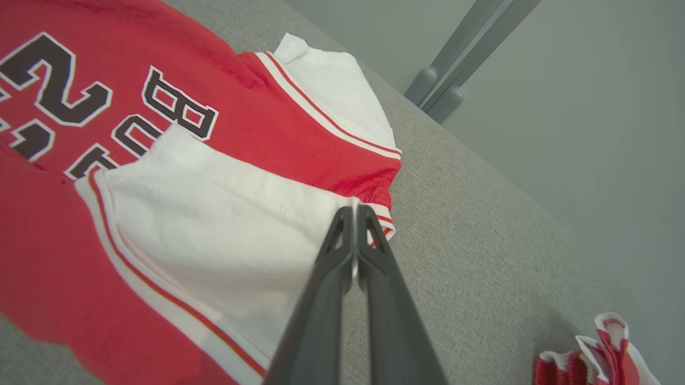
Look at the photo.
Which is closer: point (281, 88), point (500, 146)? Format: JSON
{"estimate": "point (281, 88)"}
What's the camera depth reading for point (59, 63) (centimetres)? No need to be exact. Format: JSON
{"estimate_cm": 18}
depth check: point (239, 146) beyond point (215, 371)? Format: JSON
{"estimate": true}
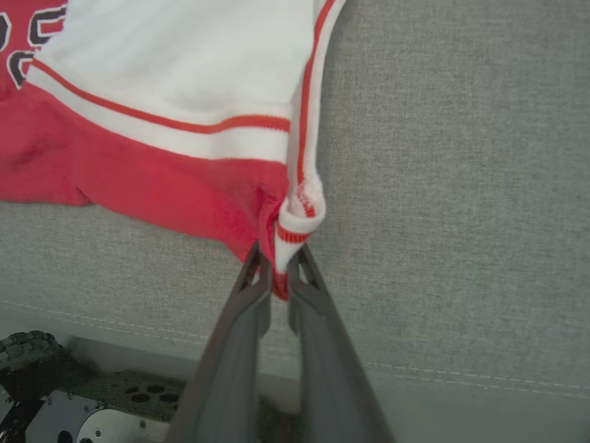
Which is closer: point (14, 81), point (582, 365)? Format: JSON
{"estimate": "point (582, 365)"}
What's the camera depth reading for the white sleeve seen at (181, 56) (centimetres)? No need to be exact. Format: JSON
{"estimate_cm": 13}
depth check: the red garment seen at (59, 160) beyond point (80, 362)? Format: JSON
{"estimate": false}
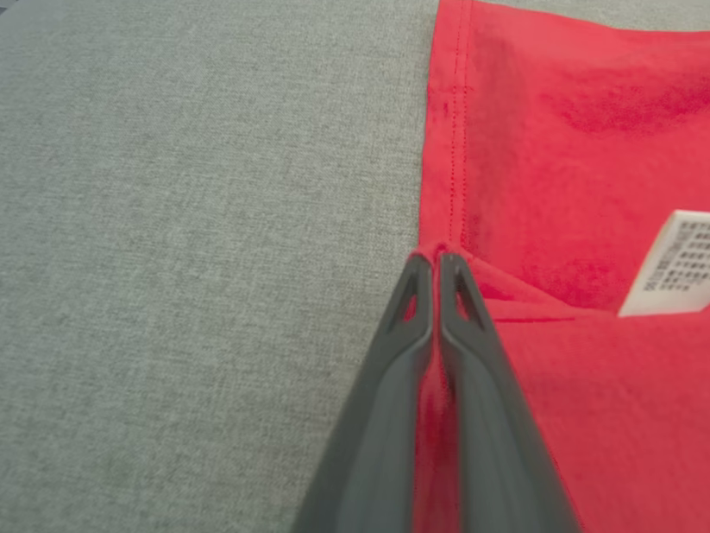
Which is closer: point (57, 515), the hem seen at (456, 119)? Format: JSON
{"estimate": "point (57, 515)"}
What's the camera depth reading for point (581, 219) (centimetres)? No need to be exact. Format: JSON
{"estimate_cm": 14}
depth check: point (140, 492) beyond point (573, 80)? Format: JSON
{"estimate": false}
